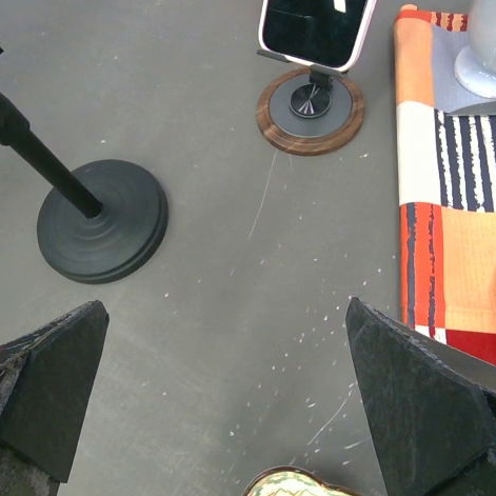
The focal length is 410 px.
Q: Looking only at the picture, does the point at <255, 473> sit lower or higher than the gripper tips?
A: Lower.
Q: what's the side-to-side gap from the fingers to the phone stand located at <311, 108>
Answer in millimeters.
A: 68mm to the right.
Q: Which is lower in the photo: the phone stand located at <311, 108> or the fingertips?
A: The fingertips.
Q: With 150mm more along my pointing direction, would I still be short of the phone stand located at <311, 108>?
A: Yes.
